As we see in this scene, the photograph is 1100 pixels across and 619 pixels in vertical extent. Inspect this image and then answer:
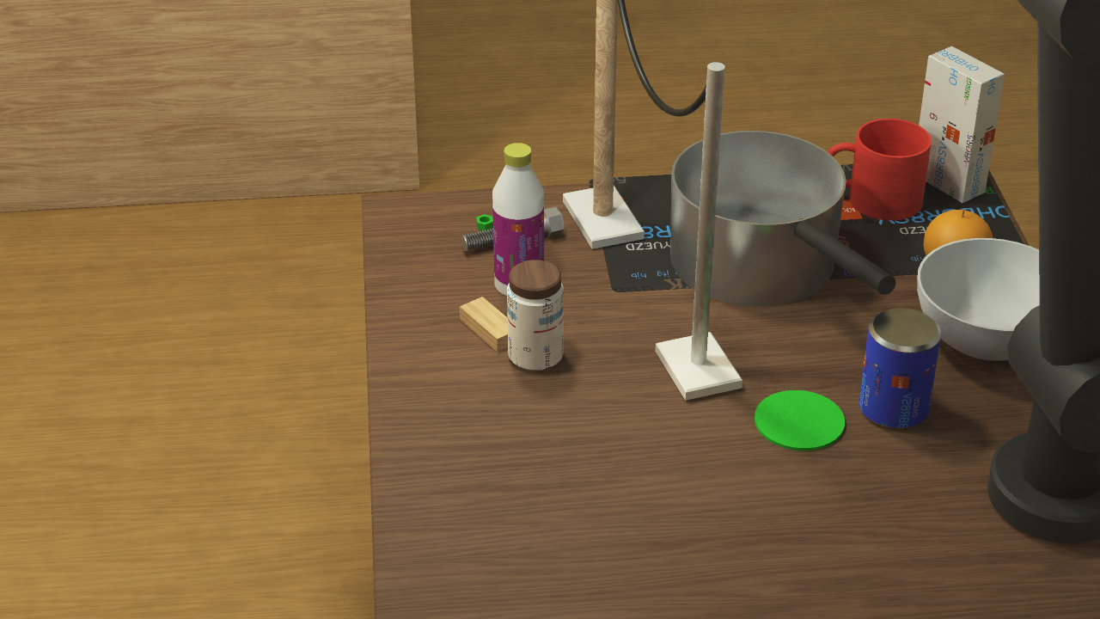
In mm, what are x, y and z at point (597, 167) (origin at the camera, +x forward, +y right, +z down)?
(2230, 57, -169)

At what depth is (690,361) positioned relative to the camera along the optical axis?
6.705 ft

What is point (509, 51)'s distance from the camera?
3.944 metres

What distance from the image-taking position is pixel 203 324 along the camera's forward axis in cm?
318.6

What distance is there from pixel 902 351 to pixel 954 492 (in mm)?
151

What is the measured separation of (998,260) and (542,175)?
1.532m

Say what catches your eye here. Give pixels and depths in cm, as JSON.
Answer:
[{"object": "bowl", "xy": [979, 292], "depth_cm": 213.8}, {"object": "pot", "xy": [766, 195], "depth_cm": 228.2}]

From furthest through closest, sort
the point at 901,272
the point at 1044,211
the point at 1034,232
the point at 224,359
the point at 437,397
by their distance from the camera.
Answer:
the point at 1034,232
the point at 224,359
the point at 901,272
the point at 437,397
the point at 1044,211

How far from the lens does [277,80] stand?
10.977 ft

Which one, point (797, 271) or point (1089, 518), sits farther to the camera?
point (797, 271)

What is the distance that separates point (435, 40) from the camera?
3980mm

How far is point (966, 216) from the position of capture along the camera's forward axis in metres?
2.165

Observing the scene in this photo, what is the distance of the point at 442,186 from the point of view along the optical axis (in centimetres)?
352.9

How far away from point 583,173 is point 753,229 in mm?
1501

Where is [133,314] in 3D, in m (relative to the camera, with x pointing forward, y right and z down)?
(3.210, -0.713, 0.008)

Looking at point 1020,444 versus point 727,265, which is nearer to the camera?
point 1020,444

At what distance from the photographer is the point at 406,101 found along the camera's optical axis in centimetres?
339.8

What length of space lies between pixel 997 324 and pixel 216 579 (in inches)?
47.45
